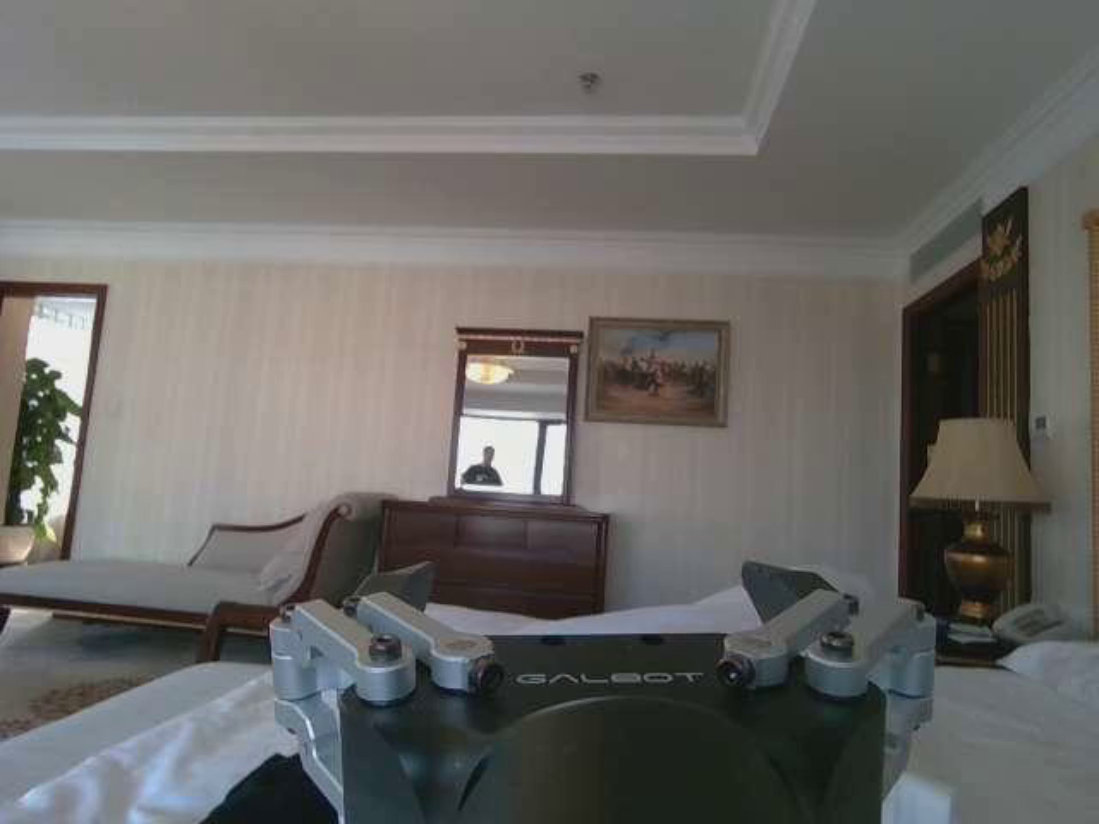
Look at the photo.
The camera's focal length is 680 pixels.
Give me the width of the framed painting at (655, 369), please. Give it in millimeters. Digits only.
788
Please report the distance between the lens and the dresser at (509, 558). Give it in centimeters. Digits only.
337.8
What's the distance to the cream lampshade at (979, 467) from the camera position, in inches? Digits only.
91.1
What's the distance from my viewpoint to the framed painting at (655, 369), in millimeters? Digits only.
3873
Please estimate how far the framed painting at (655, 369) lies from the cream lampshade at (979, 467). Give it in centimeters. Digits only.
184.7
